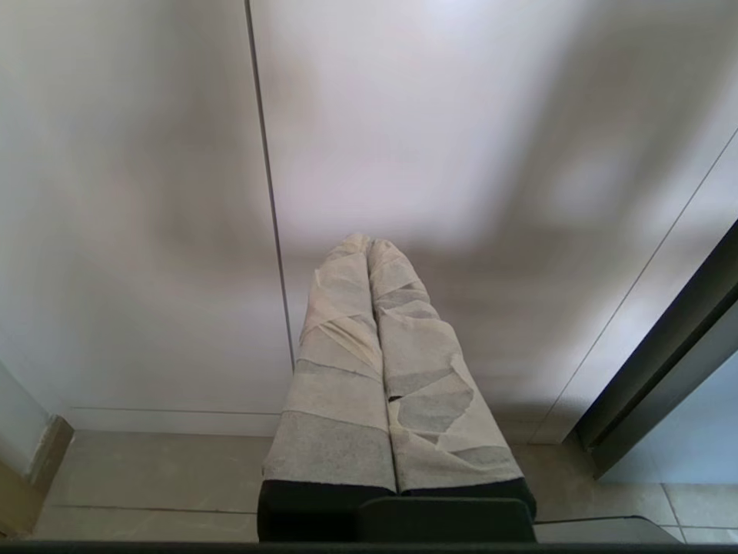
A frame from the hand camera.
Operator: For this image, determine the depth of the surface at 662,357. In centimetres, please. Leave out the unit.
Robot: 77.6
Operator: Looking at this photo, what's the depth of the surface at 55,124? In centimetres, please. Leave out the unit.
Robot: 44.8
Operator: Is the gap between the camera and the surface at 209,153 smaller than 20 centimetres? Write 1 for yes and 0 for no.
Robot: 0
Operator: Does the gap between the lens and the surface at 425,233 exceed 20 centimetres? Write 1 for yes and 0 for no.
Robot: 1
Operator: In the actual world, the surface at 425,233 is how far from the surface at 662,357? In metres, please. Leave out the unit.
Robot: 0.447
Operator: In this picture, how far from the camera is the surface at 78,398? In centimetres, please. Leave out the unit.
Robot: 85.8
